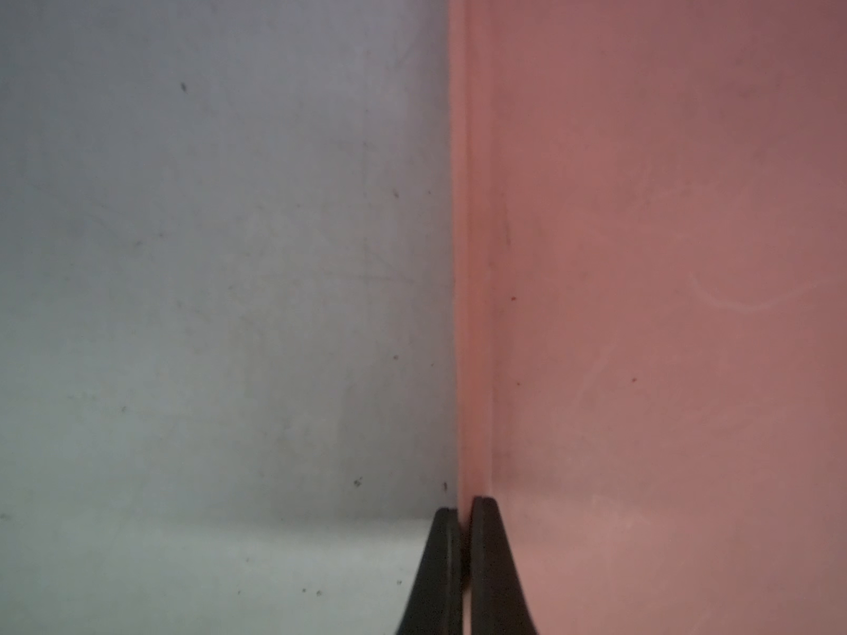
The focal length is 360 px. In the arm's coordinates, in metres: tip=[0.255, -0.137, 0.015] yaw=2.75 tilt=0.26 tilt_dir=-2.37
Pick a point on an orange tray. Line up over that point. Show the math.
Orange tray: pixel (697, 153)
Going straight down, the gripper lands at: (437, 504)
Gap right in the image ≈ 0.059 m
Gap up in the image ≈ 0.086 m
Image right, in the arm's axes = (cos(yaw), sin(yaw)) = (cos(2.75), sin(2.75)) = (-0.924, 0.382)
Image up, in the arm's axes = (-sin(yaw), cos(yaw)) = (-0.382, -0.924)
Move = gap right × image right + gap up × image up = 0.059 × (-0.924, 0.382) + 0.086 × (-0.382, -0.924) = (-0.087, -0.057) m
Goal = tip + move = (0.255, -0.137) + (-0.087, -0.057) = (0.168, -0.194) m
Length of the move = √((-0.087)² + (-0.057)²) = 0.104 m
Lined up before moving (within 0.02 m)? 0.104 ≥ 0.02, so no
